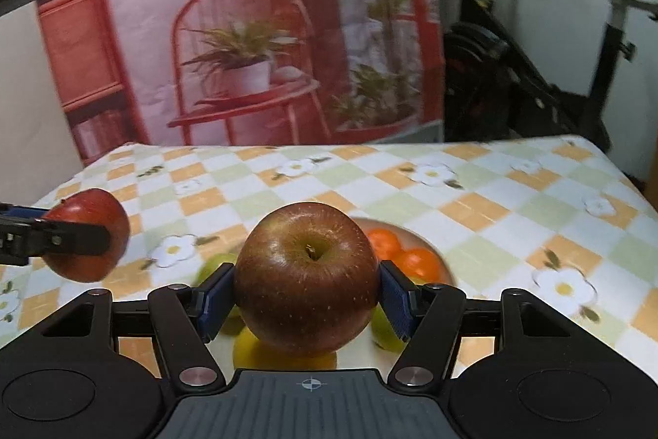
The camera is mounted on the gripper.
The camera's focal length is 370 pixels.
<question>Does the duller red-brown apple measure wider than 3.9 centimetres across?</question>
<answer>Yes.</answer>
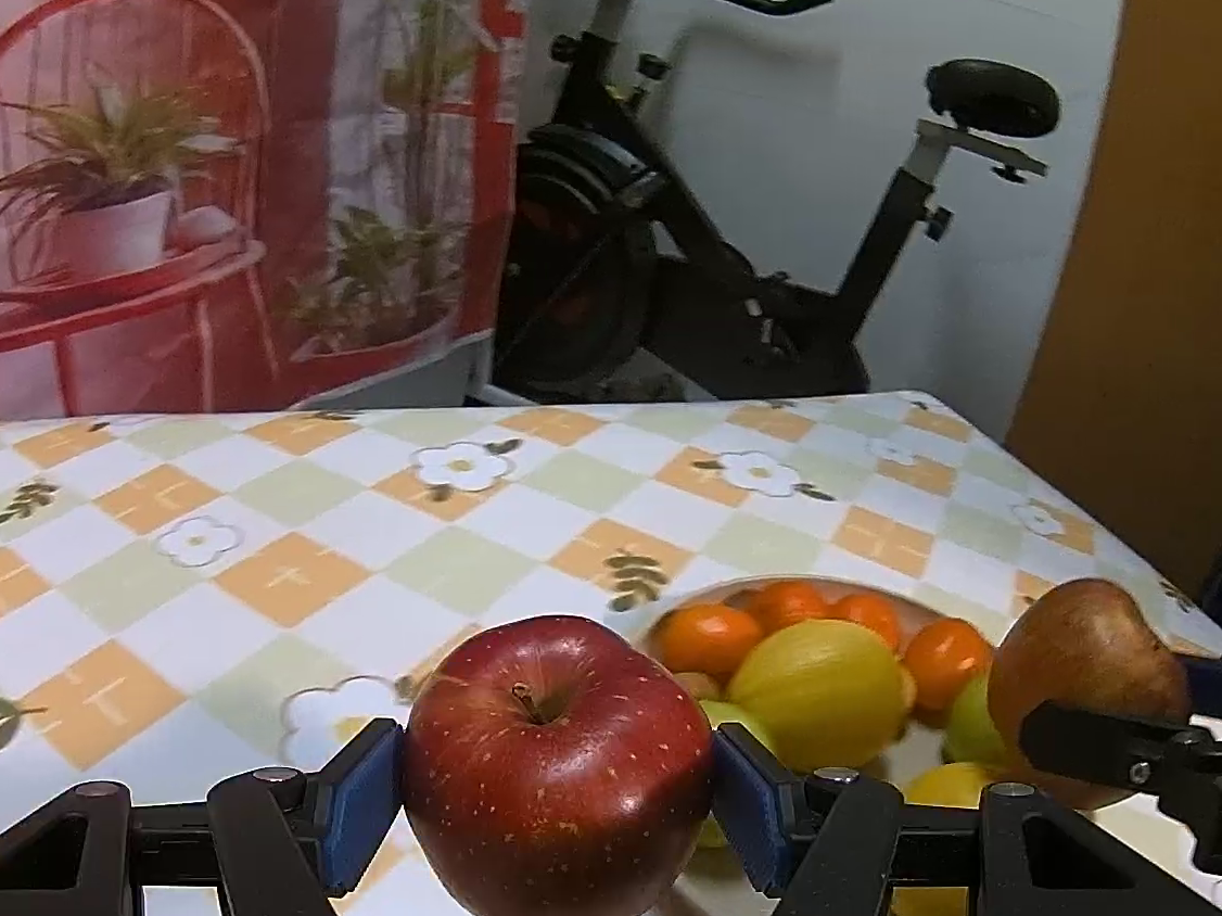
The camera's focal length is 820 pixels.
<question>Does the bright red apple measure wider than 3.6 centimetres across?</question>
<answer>Yes.</answer>
